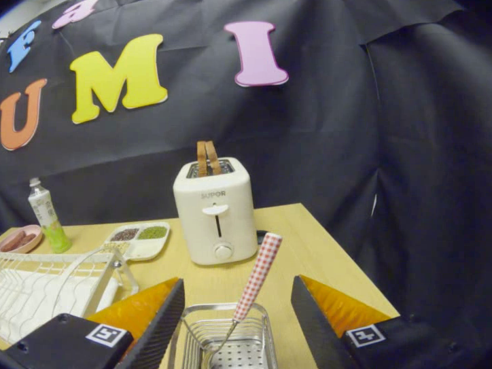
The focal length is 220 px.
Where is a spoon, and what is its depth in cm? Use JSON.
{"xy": [270, 244], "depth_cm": 13.0}
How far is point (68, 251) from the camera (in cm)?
40.9
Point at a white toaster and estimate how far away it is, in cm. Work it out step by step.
Pixel: (213, 197)
Opposite edges: (179, 216), (253, 206)
Apparent size = sqrt((253 - 179)**2 + (216 - 206)**2) = 75 px
Physical size ~ 11.6 cm
Distance = focal length * physical size / apparent size = 220 * 11.6 / 75 = 34.0 cm
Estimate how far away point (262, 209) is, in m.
0.60
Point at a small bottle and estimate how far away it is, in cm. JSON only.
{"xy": [59, 234], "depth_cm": 39.4}
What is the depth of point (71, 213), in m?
0.62
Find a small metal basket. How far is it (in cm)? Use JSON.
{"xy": [206, 316], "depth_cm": 24.8}
